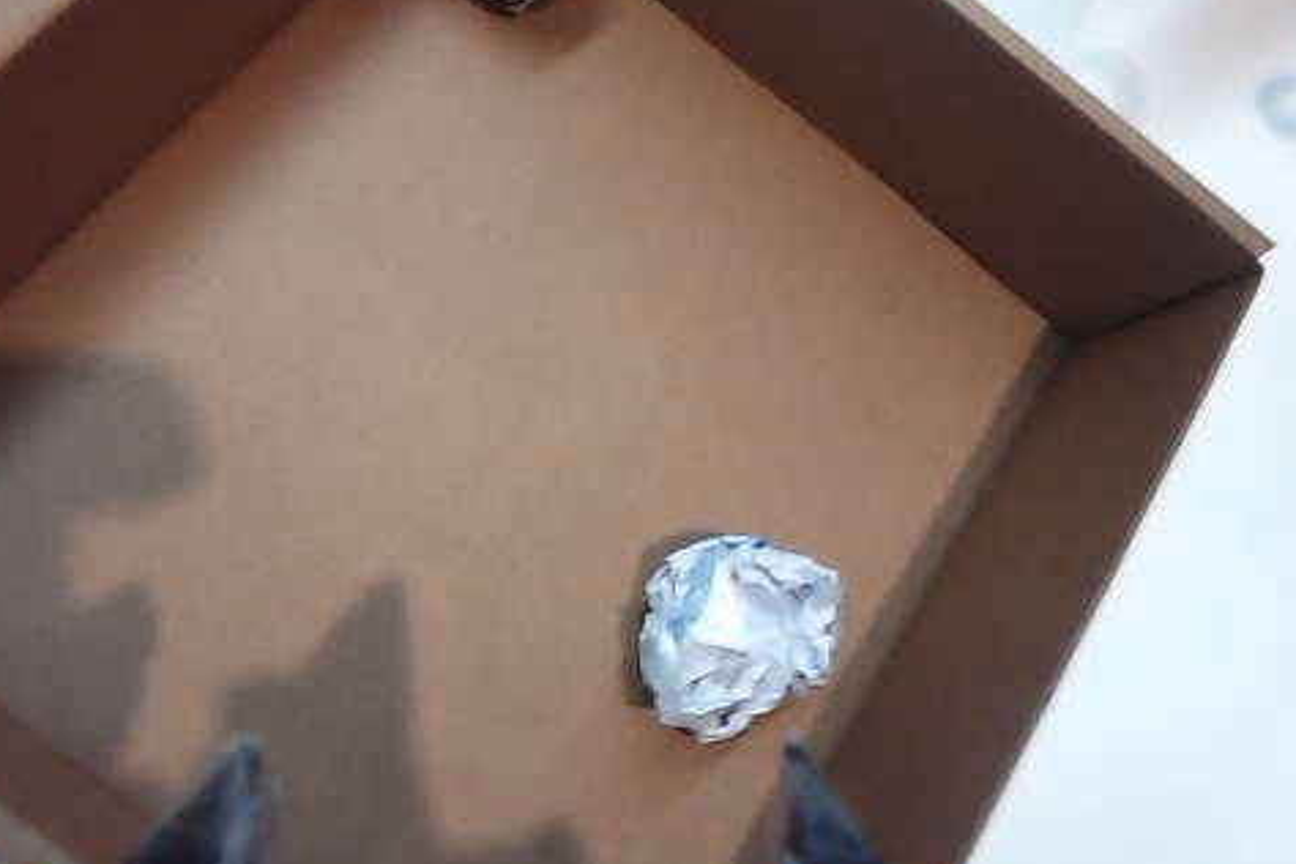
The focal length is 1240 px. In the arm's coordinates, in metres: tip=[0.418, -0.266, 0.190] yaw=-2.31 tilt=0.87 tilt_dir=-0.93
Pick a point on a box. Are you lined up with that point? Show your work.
Box: at (266, 332)
Spot straight below the gripper: (406, 759)
Error right in the picture ≈ -0.035 m
Error up in the picture ≈ 0.079 m
Picture right, in the arm's axes = (cos(yaw), sin(yaw)) = (cos(-2.31), sin(-2.31)) = (-0.674, -0.739)
Picture up, in the arm's axes = (-sin(yaw), cos(yaw)) = (0.739, -0.674)
Move = error right * picture right + error up * picture up = -0.035 * (-0.674, -0.739) + 0.079 * (0.739, -0.674) = (0.082, -0.027) m
New position = tip + move = (0.418, -0.266) + (0.082, -0.027) = (0.500, -0.293) m
Length of the move = sqrt(0.082^2 + (-0.027)^2) = 0.086 m
Lined up (within 0.02 m)? 0.086 >= 0.02, so no
